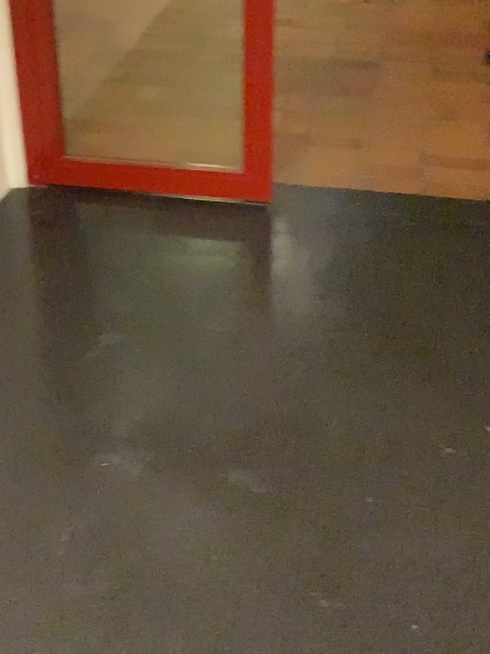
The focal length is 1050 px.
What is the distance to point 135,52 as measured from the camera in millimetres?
4468

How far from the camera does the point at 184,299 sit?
2.77m

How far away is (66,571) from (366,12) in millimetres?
3566

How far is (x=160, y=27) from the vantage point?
4768 mm

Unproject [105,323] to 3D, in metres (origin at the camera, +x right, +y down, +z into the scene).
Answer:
(-0.35, -0.01, 2.67)

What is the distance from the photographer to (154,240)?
9.97 ft

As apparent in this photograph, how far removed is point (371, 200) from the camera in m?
3.24

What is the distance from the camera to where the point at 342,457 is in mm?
2262

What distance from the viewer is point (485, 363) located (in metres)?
2.55

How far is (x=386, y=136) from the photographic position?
364 centimetres

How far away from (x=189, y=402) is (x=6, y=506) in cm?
49

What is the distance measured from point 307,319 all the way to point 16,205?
1.08 meters

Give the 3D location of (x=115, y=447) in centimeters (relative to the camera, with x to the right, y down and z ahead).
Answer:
(-28, 26, 228)

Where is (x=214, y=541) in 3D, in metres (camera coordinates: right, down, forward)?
(-0.06, 0.40, 2.06)

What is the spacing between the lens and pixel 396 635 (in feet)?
6.17
